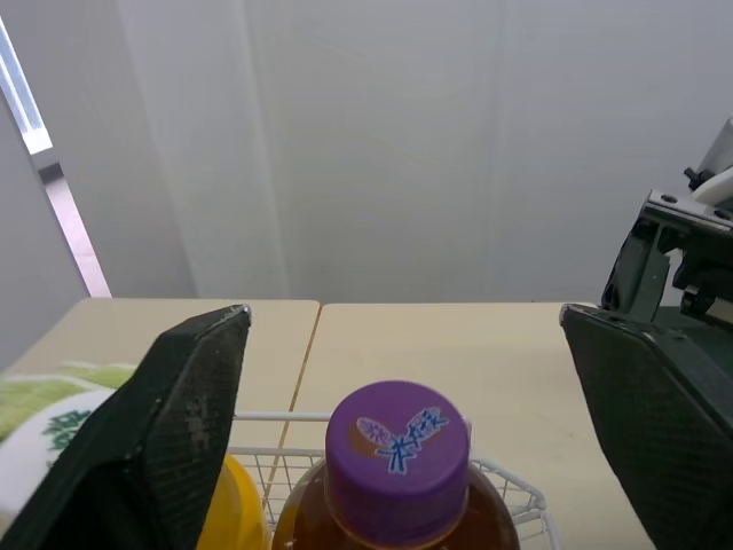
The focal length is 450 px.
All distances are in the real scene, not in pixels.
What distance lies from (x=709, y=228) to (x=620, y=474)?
0.410 ft

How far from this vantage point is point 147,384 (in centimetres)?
6.5

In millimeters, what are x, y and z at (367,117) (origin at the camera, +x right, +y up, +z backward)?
(-2, 282, -809)

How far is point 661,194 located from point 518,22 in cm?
70.2

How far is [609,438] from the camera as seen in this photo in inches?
3.26

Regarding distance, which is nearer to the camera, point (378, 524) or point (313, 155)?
point (378, 524)

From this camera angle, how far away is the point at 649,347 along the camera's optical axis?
71 millimetres

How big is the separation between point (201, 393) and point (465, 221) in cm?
84.9

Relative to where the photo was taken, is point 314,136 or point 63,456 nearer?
point 63,456

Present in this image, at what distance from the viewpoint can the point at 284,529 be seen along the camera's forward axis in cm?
11.3

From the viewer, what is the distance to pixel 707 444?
0.060 m

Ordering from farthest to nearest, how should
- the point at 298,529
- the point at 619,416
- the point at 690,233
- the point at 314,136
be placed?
1. the point at 314,136
2. the point at 690,233
3. the point at 298,529
4. the point at 619,416

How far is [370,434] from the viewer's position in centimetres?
9.1

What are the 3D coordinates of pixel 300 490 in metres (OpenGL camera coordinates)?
(-0.018, -0.058, -0.119)

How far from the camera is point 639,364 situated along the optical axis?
7.3 centimetres

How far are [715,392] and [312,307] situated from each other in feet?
1.931

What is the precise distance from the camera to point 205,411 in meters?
0.074

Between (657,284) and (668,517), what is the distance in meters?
0.141

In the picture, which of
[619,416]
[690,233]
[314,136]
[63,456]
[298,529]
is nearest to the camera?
[63,456]

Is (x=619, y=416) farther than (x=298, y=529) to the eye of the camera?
No

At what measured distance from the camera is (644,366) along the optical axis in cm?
7.2

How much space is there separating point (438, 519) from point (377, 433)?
20 mm

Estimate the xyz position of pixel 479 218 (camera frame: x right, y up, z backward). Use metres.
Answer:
(0.216, 0.110, -0.879)
